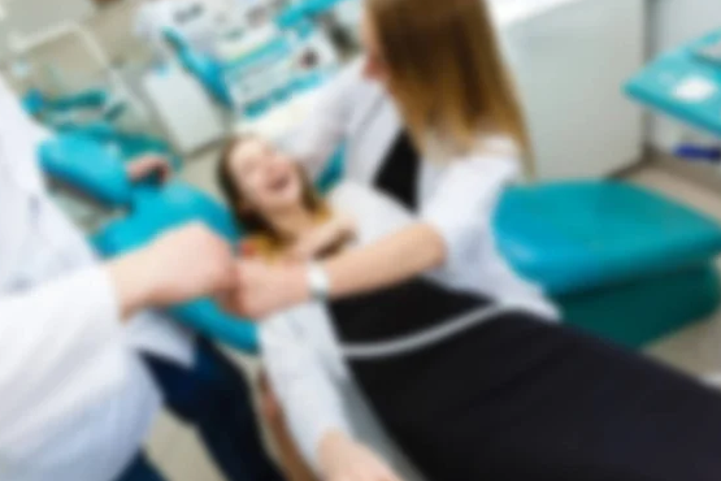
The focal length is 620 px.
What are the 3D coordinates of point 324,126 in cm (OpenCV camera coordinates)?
(-8, -25, 136)

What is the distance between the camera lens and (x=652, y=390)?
36.9 inches

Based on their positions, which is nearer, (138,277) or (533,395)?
(138,277)

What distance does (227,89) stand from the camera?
121 inches

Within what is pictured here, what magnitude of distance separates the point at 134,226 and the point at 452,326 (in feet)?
2.13

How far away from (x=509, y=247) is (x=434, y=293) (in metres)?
0.52

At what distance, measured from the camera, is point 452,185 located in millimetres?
1042

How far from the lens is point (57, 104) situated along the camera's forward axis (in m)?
3.63

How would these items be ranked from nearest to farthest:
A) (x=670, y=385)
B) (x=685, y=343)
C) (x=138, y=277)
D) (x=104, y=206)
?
(x=138, y=277), (x=670, y=385), (x=104, y=206), (x=685, y=343)

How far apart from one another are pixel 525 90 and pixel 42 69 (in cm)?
300

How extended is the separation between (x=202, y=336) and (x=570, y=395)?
0.66 metres

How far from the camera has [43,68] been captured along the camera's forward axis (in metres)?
3.65

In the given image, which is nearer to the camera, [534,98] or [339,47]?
[534,98]

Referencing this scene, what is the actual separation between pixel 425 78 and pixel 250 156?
1.39 ft

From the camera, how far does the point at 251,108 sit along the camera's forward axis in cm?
306

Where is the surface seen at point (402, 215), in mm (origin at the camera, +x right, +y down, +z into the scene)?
(81, -50, 1213)

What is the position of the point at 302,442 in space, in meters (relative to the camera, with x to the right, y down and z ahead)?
(-0.10, 0.35, 1.06)

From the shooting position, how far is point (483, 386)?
1.04 m

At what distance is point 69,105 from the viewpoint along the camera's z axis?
365cm

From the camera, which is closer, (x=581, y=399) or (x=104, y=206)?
(x=581, y=399)

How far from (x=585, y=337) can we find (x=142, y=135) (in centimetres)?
320

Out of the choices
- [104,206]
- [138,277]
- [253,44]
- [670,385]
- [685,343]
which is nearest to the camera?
[138,277]

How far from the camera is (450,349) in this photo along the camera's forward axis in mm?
1112
